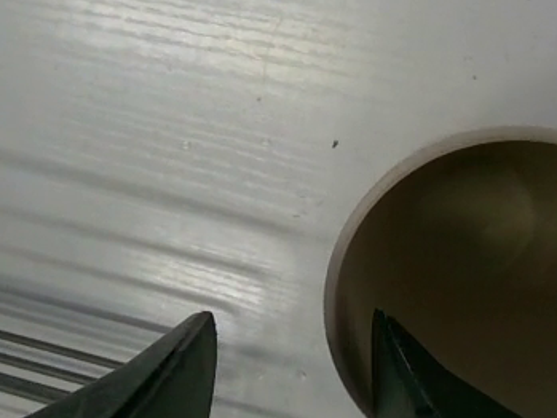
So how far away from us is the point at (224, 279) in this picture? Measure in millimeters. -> 252 millimeters
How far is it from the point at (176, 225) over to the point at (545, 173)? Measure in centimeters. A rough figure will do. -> 14 centimeters
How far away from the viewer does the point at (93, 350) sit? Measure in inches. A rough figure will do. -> 11 inches
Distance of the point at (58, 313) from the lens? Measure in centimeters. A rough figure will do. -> 27 centimeters
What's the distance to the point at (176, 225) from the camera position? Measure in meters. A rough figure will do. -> 0.25 meters
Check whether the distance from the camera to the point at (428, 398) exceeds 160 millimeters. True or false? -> false
